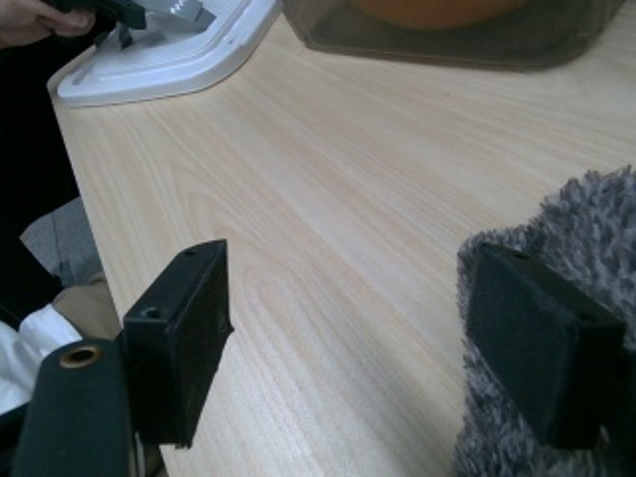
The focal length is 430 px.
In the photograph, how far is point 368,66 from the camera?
269mm

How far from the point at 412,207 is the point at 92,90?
0.35 meters

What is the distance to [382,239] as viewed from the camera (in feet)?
0.62

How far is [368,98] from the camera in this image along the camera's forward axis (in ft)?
0.82

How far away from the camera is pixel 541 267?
0.280 feet

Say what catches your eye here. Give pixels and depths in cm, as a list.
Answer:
- grey fuzzy cloth (625, 239): 11.8 cm

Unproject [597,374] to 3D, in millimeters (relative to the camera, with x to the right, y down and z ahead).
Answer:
(43, 21, 68)

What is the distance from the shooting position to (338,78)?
0.27 metres

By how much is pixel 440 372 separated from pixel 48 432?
0.12 meters

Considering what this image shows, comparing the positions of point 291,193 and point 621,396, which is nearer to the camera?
point 621,396

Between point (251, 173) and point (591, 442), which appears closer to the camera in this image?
point (591, 442)

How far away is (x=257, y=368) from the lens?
17.3 cm

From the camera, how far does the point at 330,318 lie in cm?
17.4

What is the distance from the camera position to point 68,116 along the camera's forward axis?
0.41 meters

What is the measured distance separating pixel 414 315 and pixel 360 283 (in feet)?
0.09

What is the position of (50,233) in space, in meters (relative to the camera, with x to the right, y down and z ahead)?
(-1.018, -0.019, 1.611)

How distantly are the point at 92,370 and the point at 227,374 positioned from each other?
4.79 inches

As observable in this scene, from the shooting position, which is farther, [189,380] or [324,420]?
[324,420]
